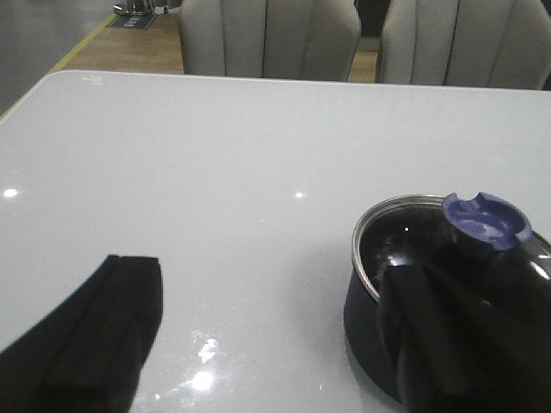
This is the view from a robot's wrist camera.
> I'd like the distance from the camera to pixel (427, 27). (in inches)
About 48.3 in.
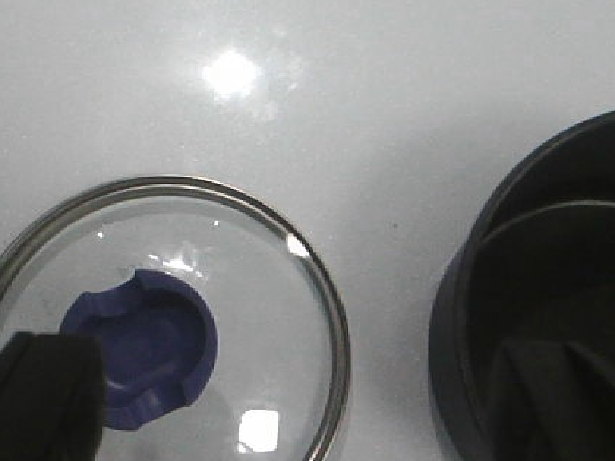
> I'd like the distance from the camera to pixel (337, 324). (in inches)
About 12.9 in.
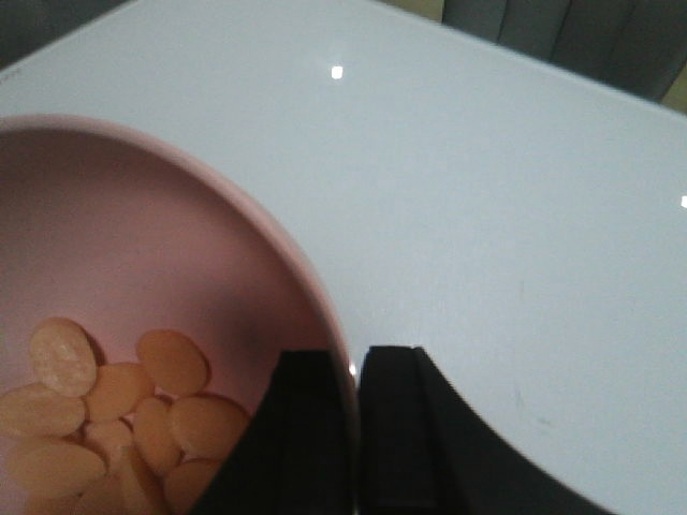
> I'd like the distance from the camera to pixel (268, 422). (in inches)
About 3.5 in.
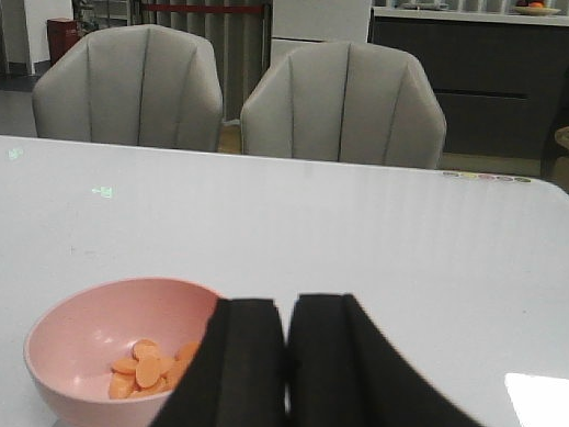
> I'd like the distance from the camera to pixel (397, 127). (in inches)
About 50.2 in.
